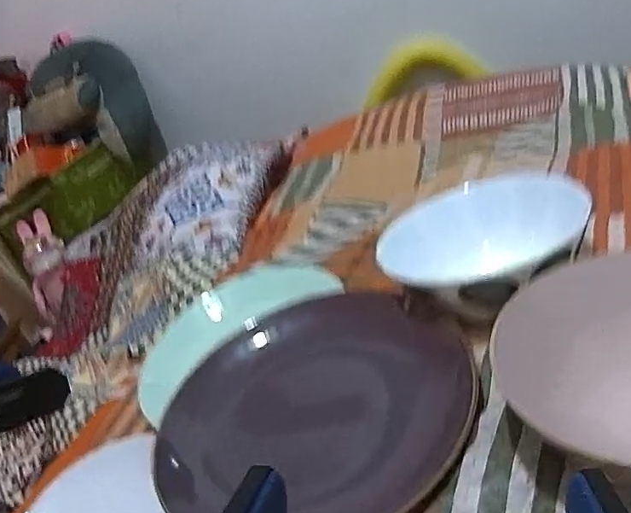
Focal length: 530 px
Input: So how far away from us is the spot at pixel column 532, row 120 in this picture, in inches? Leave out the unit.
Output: 25.4
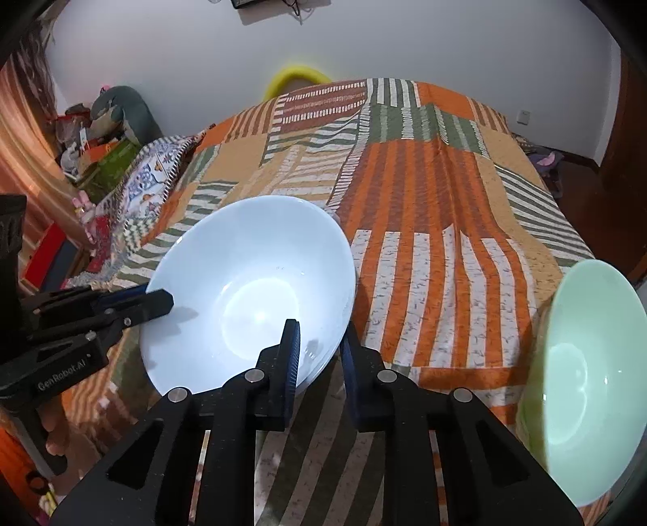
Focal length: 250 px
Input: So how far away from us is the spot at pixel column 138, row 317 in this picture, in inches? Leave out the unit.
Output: 4.9
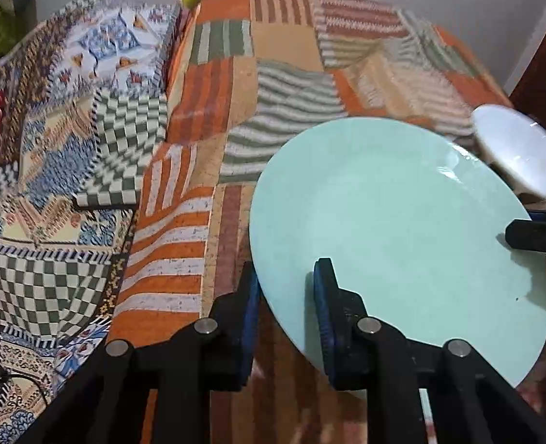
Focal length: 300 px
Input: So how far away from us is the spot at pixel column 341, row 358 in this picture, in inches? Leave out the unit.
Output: 2.9
